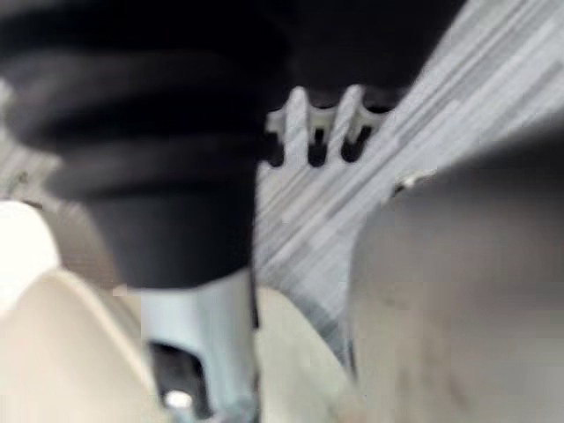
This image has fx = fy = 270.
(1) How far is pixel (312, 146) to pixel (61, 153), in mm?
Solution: approx. 130 mm
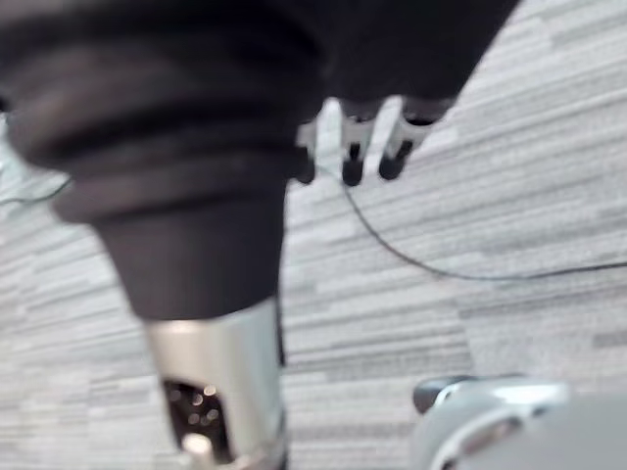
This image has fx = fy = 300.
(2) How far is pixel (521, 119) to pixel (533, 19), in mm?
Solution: approx. 250 mm
